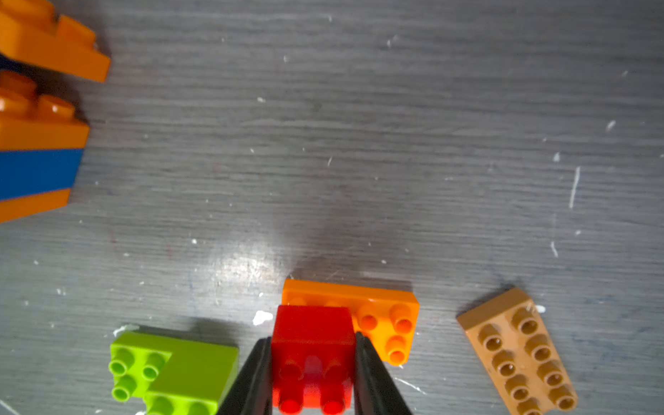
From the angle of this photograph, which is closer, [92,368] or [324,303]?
[324,303]

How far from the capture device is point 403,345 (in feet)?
0.362

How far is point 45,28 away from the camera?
70mm

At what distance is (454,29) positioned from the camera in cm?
9.0

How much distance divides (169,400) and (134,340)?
39 millimetres

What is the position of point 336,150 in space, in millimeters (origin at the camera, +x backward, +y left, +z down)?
(-100, -1, -22)

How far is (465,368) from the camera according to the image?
127mm

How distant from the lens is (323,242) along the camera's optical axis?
11.0 centimetres

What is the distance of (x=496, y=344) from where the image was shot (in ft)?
0.366

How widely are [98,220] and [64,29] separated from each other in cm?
7.2

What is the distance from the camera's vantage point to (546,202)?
105 mm

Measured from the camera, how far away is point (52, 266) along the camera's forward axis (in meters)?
0.113

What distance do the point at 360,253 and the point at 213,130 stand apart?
3.17 inches

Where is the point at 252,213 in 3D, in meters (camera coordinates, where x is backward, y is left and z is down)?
(-0.106, 0.036, 0.003)

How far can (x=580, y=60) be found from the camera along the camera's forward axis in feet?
0.304

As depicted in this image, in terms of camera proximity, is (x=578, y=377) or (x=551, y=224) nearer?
(x=551, y=224)

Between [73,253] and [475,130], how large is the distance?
0.191 metres

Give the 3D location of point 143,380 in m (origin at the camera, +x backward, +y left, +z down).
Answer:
(-0.115, 0.096, 0.082)

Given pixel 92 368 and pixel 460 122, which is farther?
pixel 92 368

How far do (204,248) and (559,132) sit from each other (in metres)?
0.156

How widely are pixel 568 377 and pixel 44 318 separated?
0.267 m
